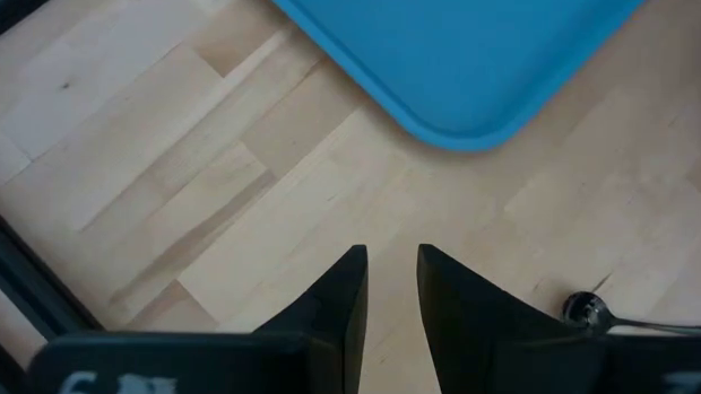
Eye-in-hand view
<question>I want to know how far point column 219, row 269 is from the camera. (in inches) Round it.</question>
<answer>I'd estimate 10 inches.</answer>
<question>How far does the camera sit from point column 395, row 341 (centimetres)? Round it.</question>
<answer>The depth is 26 centimetres.</answer>
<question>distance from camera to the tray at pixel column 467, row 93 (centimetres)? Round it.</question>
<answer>Maybe 30 centimetres.</answer>
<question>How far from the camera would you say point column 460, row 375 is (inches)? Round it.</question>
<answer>Maybe 3 inches.</answer>
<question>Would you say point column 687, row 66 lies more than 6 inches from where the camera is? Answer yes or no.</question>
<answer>yes</answer>
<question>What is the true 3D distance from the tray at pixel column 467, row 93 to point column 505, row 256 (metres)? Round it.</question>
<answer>My estimate is 0.14 metres.</answer>
